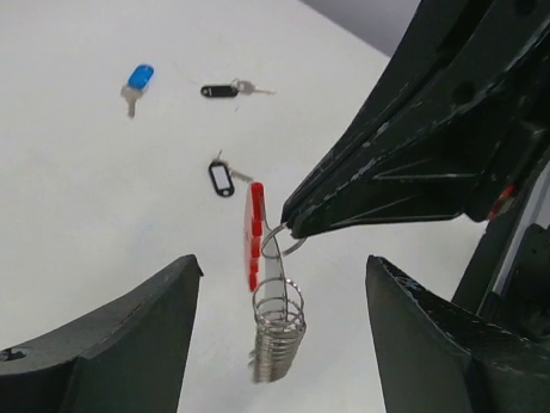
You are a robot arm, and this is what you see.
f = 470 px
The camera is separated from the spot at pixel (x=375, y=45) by 32.0 inches.
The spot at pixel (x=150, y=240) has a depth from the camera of 18.5 inches.
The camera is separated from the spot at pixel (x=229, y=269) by 18.6 inches.
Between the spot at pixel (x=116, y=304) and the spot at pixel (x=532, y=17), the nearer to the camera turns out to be the spot at pixel (x=116, y=304).
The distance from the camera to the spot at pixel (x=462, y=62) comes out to 6.4 inches.
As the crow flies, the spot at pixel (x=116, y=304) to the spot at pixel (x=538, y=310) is 20.8 inches.
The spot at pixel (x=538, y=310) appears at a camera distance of 19.9 inches.
